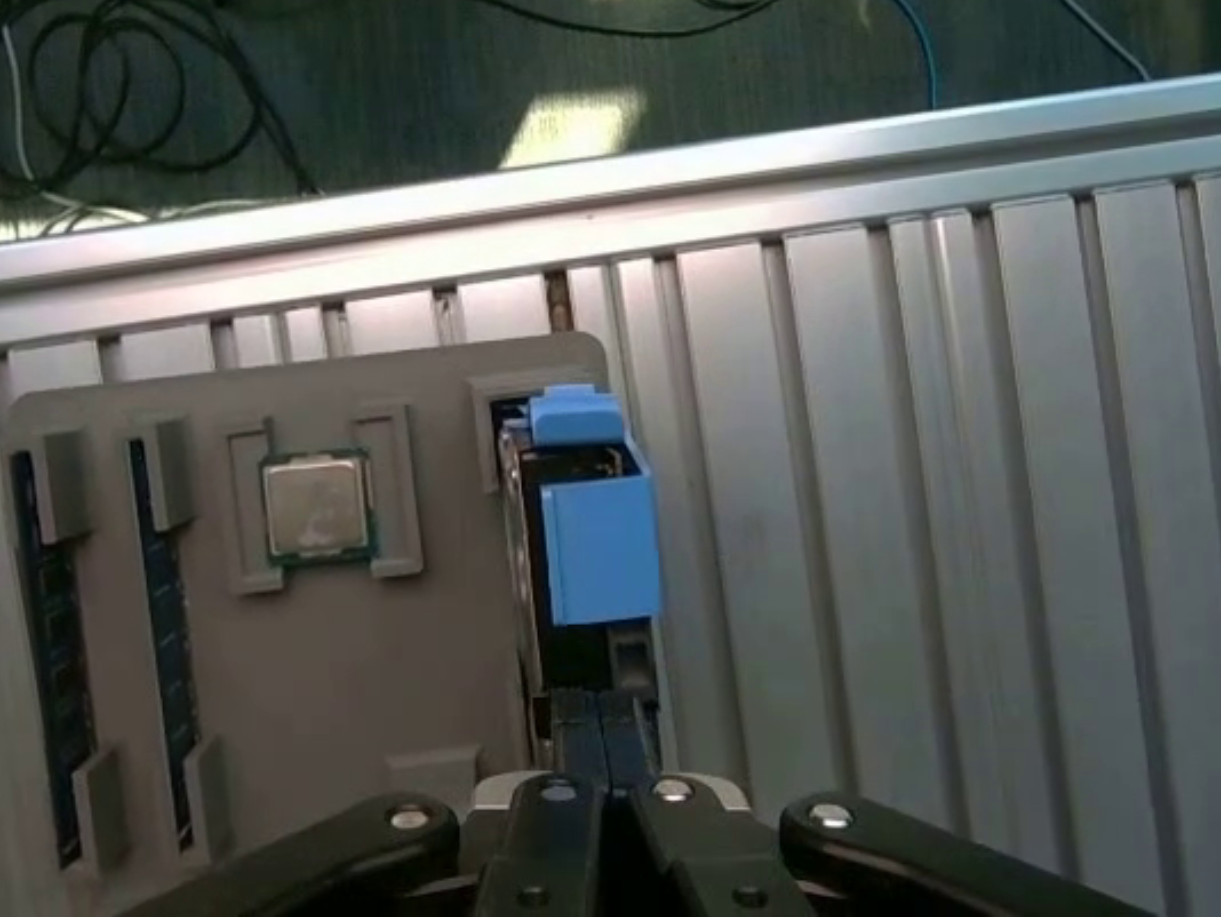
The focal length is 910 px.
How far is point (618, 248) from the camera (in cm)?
32.7
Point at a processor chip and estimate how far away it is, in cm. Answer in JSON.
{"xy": [316, 504], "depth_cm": 30.2}
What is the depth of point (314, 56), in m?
1.154
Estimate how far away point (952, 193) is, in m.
0.331
